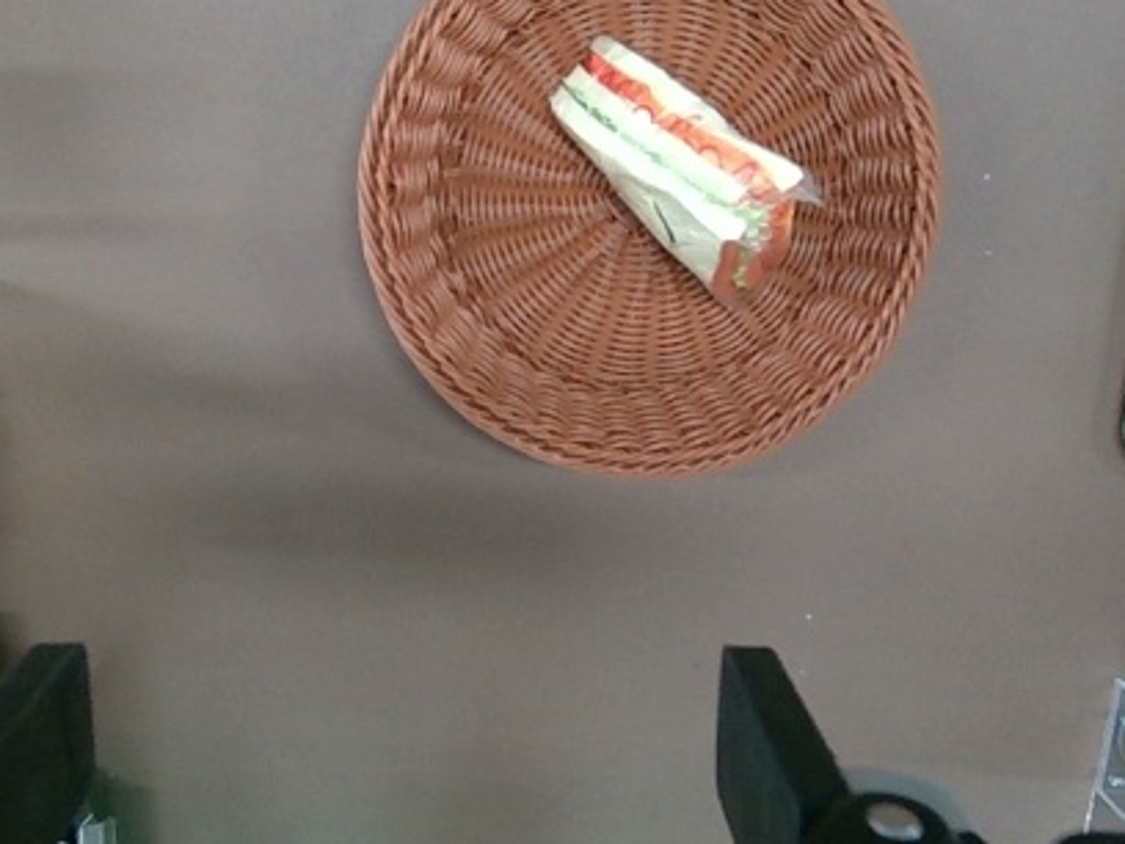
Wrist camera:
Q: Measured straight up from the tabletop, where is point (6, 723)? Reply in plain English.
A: Point (6, 723) is 49.1 centimetres above the tabletop.
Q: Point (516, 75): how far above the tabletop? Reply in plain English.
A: Point (516, 75) is 1.6 centimetres above the tabletop.
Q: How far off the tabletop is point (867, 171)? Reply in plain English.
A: Measured up from the tabletop, point (867, 171) is at 2.8 centimetres.
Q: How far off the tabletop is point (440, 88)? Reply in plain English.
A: Point (440, 88) is 3.7 centimetres above the tabletop.
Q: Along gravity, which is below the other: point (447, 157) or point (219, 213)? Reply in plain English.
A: Of point (447, 157) and point (219, 213), point (219, 213) is lower.
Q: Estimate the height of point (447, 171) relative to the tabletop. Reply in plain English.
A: Point (447, 171) is 2.1 centimetres above the tabletop.
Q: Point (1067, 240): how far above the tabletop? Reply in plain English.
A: Point (1067, 240) is 0.0 centimetres above the tabletop.
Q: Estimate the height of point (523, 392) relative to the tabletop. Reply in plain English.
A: Measured up from the tabletop, point (523, 392) is at 2.7 centimetres.
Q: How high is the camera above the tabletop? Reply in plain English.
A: The camera is 60.2 centimetres above the tabletop.
